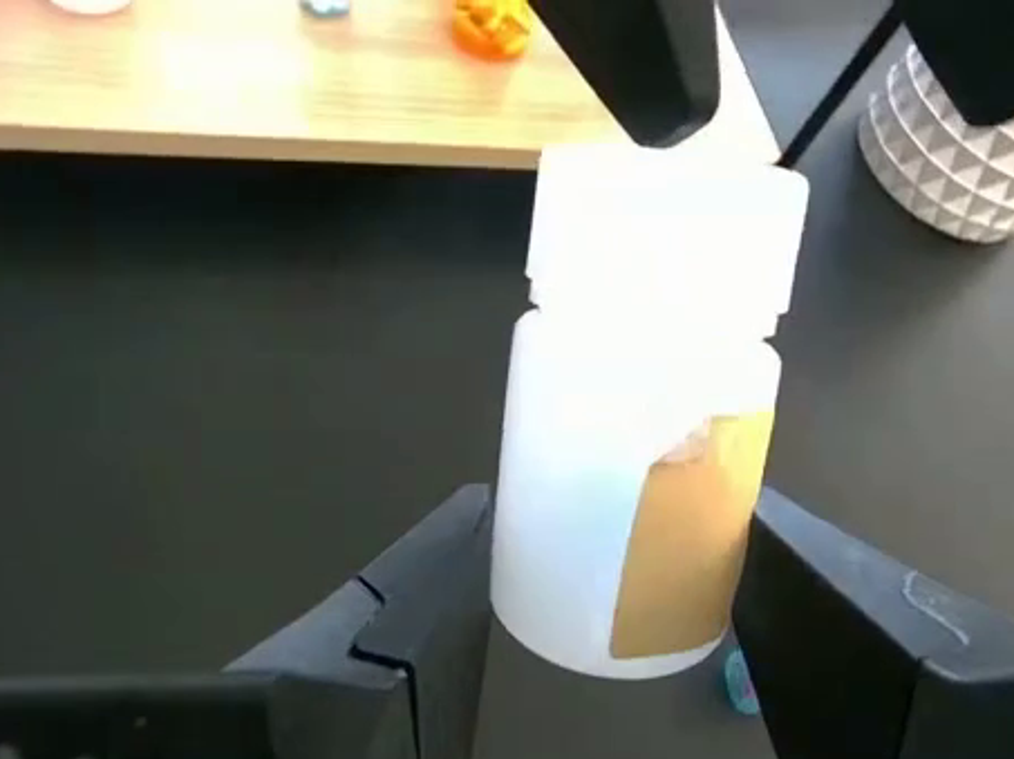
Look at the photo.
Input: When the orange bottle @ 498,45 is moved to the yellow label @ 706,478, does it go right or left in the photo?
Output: right
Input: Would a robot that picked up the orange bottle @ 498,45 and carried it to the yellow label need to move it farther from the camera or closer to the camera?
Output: closer
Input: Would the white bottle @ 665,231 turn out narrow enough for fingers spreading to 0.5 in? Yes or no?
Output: No.
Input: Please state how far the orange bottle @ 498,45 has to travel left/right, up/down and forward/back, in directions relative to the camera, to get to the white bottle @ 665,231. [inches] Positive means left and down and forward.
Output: -1.5, 5.7, -10.1
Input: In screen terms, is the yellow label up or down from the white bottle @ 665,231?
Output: down
